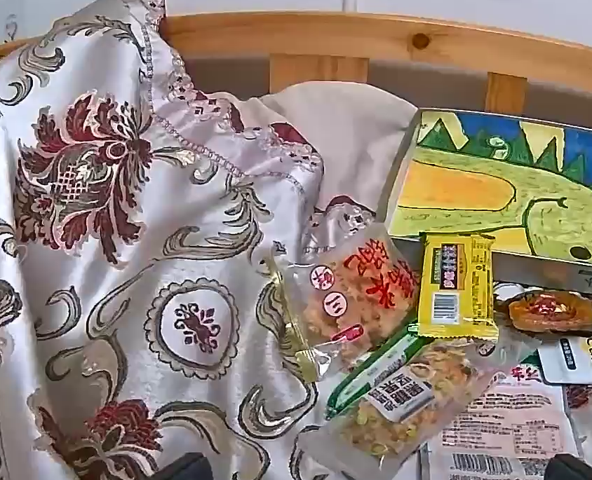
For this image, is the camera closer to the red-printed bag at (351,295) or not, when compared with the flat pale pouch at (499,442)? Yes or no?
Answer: no
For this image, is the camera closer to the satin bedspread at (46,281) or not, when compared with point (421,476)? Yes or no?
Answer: no
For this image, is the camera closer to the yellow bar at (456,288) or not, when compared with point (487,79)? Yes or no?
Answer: yes
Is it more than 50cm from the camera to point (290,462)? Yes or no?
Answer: no
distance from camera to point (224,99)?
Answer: 53.0cm
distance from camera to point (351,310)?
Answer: 32.5cm
